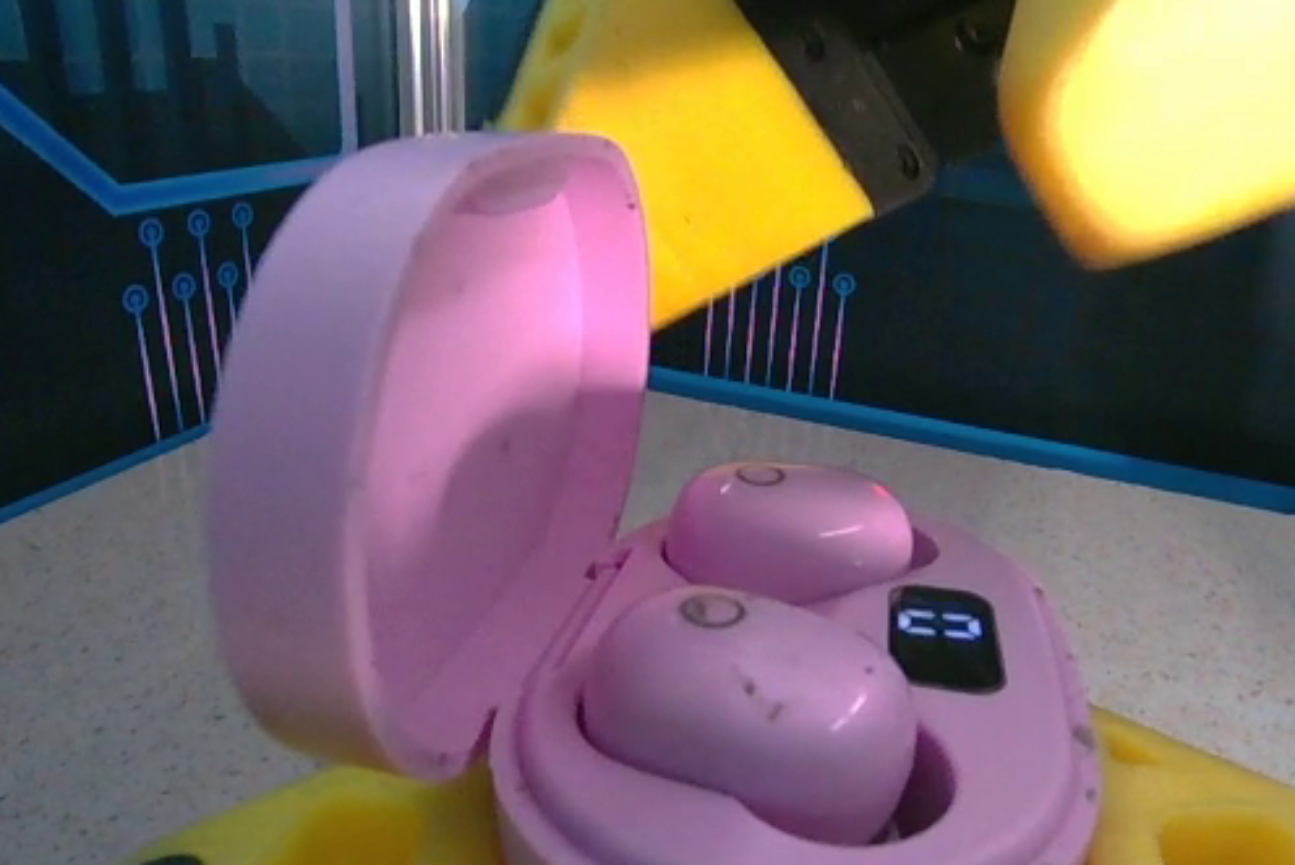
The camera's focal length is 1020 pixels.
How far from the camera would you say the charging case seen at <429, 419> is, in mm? The charging case seen at <429, 419> sits about 69 mm away.
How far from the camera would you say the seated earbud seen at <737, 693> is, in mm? The seated earbud seen at <737, 693> sits about 58 mm away.
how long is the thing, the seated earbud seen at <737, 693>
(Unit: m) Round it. About 0.02 m, I think.
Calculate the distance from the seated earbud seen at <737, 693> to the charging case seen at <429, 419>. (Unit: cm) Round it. Just about 3 cm.
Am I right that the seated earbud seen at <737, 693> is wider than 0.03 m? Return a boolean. False
